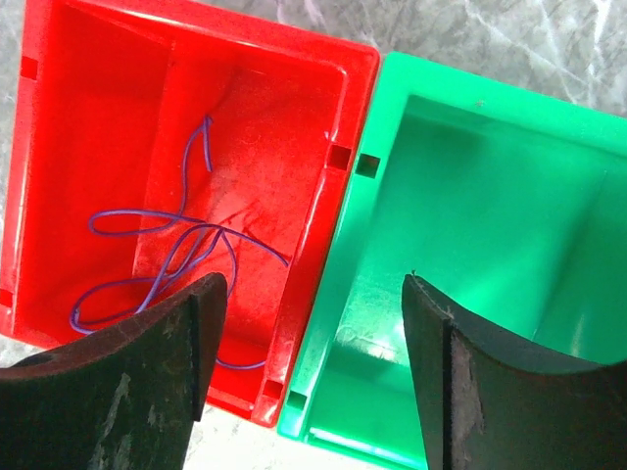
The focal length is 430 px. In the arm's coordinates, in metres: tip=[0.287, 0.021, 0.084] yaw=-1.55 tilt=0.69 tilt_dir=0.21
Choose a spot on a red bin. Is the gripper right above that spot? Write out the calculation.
Red bin: pixel (139, 66)
Where the gripper would land: (313, 286)
Gap right in the image: about -0.088 m
Gap up in the image: about 0.084 m
Image right, in the arm's axes = (cos(yaw), sin(yaw)) = (cos(-1.55), sin(-1.55)) = (0.021, -1.000)
Image up, in the arm's axes = (-sin(yaw), cos(yaw)) = (1.000, 0.021)
Move = gap right * image right + gap up * image up = -0.088 * (0.021, -1.000) + 0.084 * (1.000, 0.021) = (0.082, 0.090) m
New position = tip + move = (0.287, 0.021) + (0.082, 0.090) = (0.369, 0.111) m
Distance to move = sqrt(0.082^2 + 0.090^2) = 0.122 m
Lined up (within 0.02 m)? 0.122 >= 0.02, so no
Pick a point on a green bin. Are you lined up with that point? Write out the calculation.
Green bin: pixel (549, 205)
Where the gripper would land: (313, 286)
Gap right in the image: about 0.100 m
Gap up in the image: about 0.021 m
Image right, in the arm's axes = (cos(yaw), sin(yaw)) = (cos(-1.55), sin(-1.55)) = (0.021, -1.000)
Image up, in the arm's axes = (-sin(yaw), cos(yaw)) = (1.000, 0.021)
Move = gap right * image right + gap up * image up = 0.100 * (0.021, -1.000) + 0.021 * (1.000, 0.021) = (0.023, -0.100) m
New position = tip + move = (0.287, 0.021) + (0.023, -0.100) = (0.310, -0.079) m
Distance to move = sqrt(0.023^2 + (-0.100)^2) = 0.103 m
Lined up (within 0.02 m)? 0.103 >= 0.02, so no
